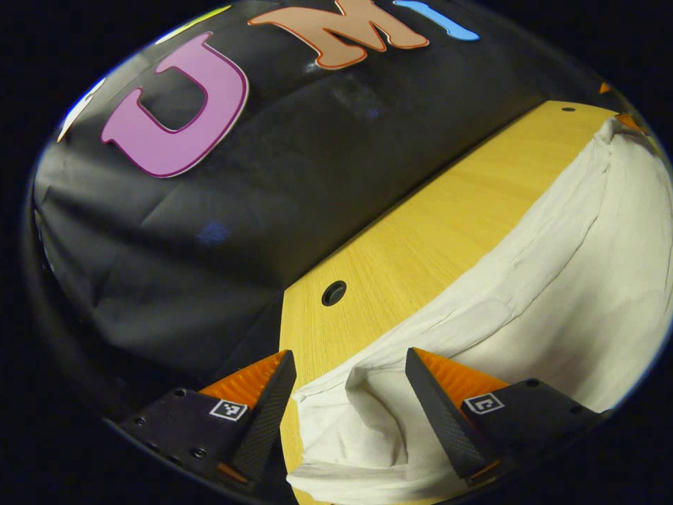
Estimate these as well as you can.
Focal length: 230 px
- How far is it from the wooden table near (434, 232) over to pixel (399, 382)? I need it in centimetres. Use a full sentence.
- The vector from the wooden table near (434, 232) to pixel (399, 382) has a length of 24.2 cm.
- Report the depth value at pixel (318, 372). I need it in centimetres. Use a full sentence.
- As far as I can tell, pixel (318, 372) is 24.7 cm from the camera.
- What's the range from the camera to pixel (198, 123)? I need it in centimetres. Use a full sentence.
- The photo places pixel (198, 123) at a depth of 26.3 cm.
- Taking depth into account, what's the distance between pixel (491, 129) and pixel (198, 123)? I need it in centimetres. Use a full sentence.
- The distance separating pixel (491, 129) and pixel (198, 123) is roughly 61.0 cm.
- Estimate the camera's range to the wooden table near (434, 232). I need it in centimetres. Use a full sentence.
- The camera is separated from the wooden table near (434, 232) by 31.3 cm.
